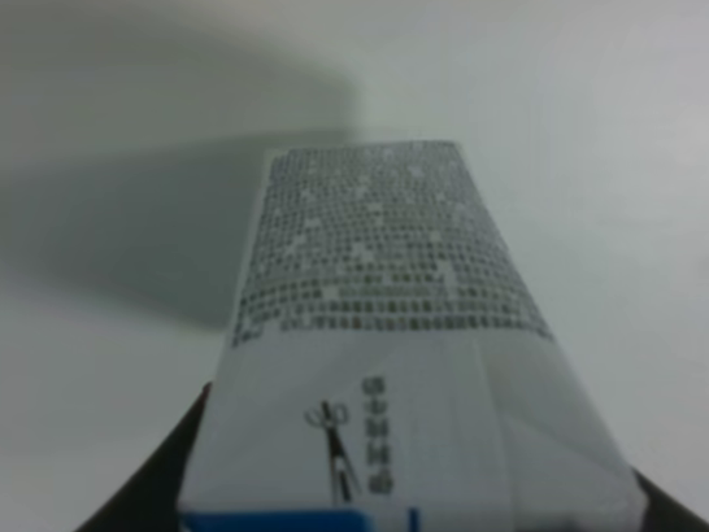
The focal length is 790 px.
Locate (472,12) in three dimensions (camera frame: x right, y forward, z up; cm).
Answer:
(2.6, 17.8, 5.7)

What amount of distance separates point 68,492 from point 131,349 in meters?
0.046

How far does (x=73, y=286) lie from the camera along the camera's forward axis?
0.189 meters

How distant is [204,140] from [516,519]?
127mm

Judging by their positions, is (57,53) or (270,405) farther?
(57,53)

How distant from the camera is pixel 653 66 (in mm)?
193

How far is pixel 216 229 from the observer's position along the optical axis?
18.9 cm

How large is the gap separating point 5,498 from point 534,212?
0.157 meters

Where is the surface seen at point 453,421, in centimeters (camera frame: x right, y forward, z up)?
(1.0, 7.8, -1.5)

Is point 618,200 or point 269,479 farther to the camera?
point 618,200

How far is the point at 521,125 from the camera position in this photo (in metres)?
0.193

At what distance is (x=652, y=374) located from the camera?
236 mm

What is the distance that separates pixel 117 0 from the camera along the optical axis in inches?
6.41

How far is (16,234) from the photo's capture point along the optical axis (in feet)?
0.592

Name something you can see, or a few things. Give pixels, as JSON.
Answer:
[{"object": "carton", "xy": [383, 330]}]

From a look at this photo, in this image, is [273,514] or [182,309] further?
[182,309]

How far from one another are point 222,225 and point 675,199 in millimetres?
119

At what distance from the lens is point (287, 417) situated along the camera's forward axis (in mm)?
79
